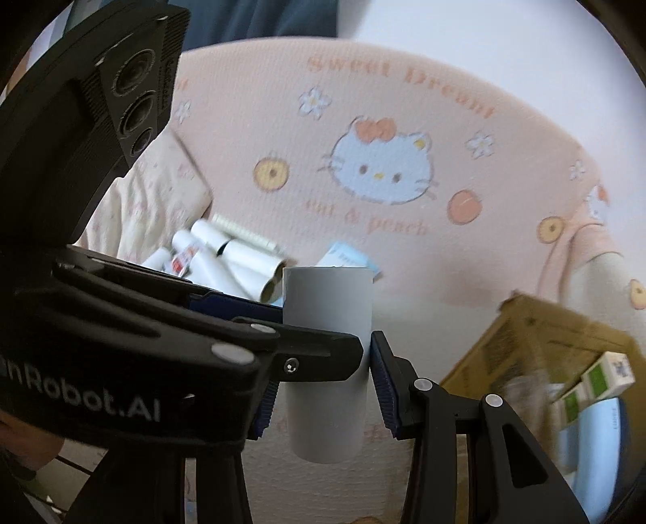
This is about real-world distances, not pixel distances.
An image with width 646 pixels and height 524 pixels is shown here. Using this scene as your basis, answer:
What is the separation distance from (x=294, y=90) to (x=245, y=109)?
0.106m

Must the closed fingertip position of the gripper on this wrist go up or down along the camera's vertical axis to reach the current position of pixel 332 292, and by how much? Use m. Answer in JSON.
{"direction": "up", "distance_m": 0.028}

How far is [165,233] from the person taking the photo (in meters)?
0.366

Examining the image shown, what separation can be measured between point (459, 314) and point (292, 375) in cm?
35.3

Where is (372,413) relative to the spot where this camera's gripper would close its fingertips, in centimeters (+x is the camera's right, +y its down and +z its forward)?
(5.0, 11.7, 10.3)

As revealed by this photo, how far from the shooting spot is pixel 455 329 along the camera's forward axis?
32.2cm

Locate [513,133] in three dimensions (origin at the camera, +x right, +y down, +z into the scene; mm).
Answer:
(338, -245, 294)

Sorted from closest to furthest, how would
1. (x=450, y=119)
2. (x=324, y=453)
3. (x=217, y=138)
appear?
(x=324, y=453) < (x=450, y=119) < (x=217, y=138)

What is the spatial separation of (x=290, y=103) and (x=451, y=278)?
429 mm

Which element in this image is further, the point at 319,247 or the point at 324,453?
the point at 319,247

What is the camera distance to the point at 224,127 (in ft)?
1.344

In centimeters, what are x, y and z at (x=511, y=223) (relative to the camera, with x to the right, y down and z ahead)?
(33.7, -8.4, 34.7)

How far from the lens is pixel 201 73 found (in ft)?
1.161

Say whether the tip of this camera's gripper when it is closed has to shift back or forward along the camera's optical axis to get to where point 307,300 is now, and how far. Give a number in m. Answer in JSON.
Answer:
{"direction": "back", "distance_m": 0.032}

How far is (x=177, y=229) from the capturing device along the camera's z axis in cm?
38.5

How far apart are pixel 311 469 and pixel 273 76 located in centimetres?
59.3

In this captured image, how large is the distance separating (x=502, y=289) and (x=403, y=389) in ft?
1.336

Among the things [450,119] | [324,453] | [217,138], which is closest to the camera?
[324,453]

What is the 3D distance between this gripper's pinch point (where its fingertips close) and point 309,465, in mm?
154

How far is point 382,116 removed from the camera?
1.172ft

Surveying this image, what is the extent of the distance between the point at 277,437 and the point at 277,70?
56.7 cm

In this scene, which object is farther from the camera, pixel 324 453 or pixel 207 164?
pixel 207 164

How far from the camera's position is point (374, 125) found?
0.367 metres

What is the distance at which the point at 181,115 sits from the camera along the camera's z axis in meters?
0.399

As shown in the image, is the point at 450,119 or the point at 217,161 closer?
the point at 450,119

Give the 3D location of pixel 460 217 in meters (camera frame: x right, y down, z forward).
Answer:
(0.243, -0.095, 0.387)

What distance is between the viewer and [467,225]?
38.4cm
